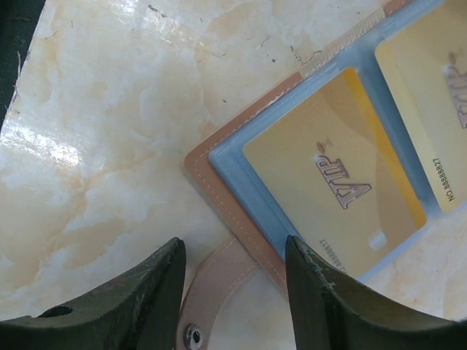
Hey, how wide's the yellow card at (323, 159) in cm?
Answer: about 5.2 centimetres
